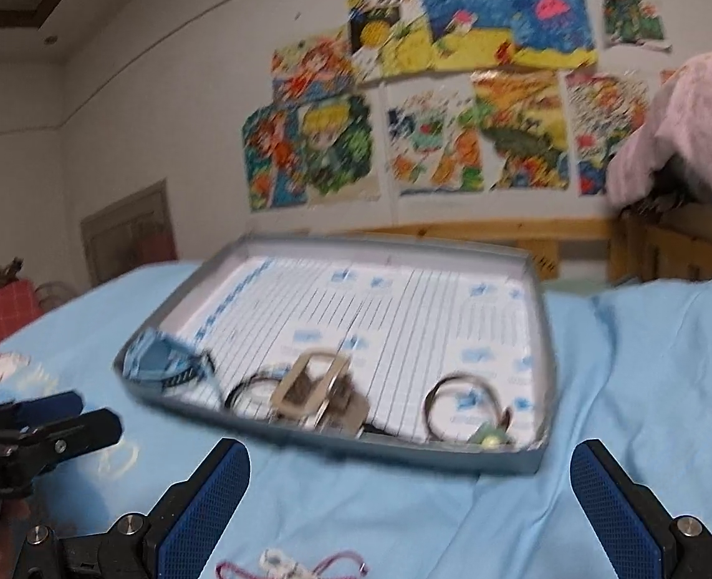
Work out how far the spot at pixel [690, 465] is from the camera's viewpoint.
12.2 centimetres
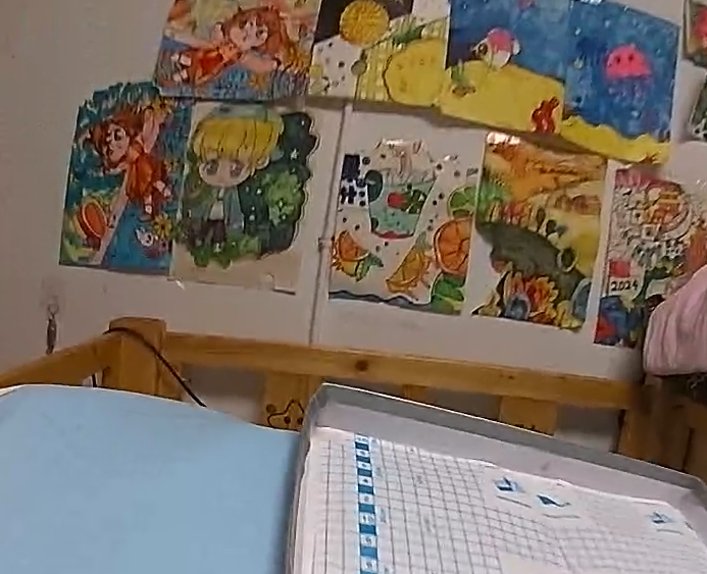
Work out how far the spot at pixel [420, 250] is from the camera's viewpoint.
120.1 centimetres
